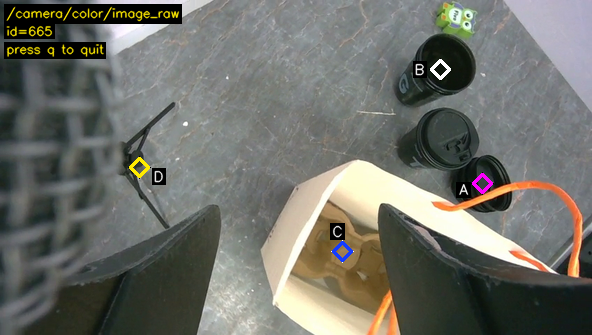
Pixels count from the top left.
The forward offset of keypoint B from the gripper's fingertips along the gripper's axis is 349 mm.
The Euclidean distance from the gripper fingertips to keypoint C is 275 mm.
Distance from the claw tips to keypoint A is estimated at 448 mm.
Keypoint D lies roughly 360 mm from the fingertips.
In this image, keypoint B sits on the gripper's right.
